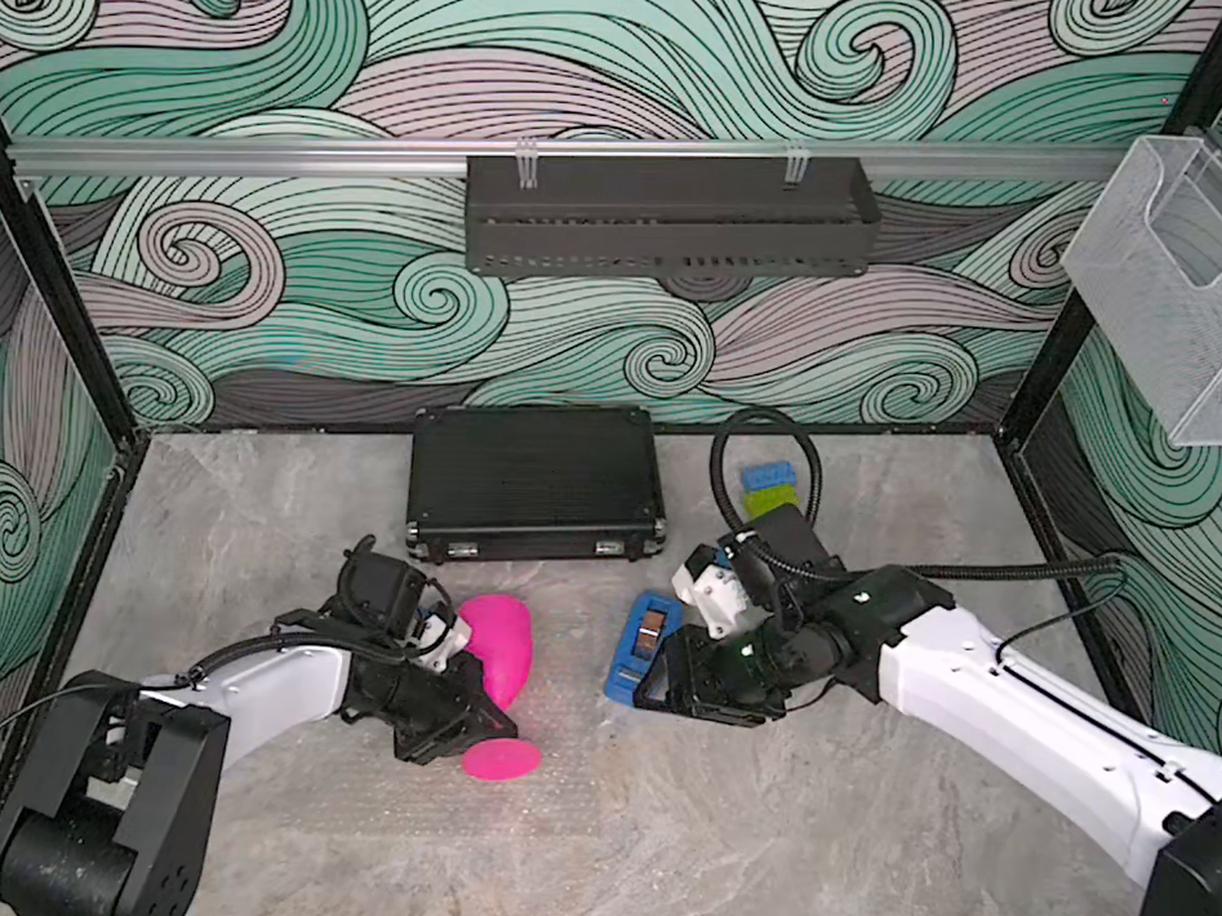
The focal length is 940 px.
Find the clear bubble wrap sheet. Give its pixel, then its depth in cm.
(358, 812), 89.6 cm
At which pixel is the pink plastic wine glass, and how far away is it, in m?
(501, 628), 0.934 m
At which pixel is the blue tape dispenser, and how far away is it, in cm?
(654, 617), 99.6 cm
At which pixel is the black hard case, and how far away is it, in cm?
(573, 459), 116.9 cm
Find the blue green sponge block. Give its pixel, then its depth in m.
(767, 489), 1.152 m
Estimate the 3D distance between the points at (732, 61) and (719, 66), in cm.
1.3
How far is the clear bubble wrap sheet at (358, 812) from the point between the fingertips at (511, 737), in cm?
16.4
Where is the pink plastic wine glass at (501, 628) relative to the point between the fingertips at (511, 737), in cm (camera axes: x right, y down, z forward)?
-1.1, -9.7, 4.3
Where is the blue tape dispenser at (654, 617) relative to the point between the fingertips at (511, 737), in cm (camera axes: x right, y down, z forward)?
15.0, -10.2, 10.5
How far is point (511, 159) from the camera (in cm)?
95.1
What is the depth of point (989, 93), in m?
0.941
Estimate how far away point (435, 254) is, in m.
1.086
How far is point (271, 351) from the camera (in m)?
1.171
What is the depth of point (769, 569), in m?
0.676
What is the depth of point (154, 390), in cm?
124.5
